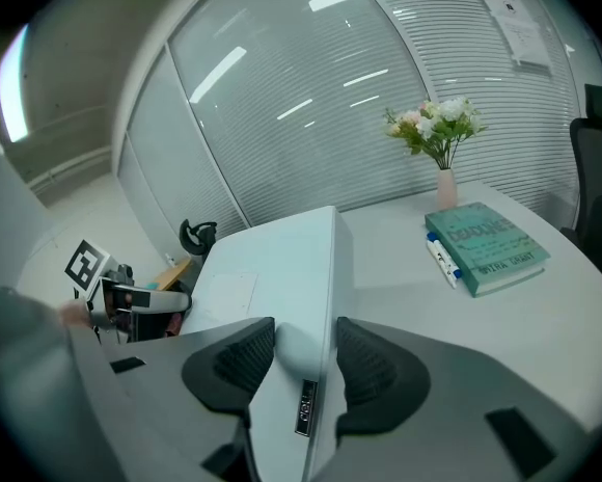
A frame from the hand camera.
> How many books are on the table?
There is one book on the table.
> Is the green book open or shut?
Shut
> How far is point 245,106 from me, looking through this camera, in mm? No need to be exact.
634
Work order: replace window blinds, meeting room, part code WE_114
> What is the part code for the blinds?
The part code for the blinds is WE_114.
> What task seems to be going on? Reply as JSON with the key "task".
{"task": "moving a gripper up to a large white box-like object"}
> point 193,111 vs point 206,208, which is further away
point 206,208
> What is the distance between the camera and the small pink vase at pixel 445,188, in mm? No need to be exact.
335
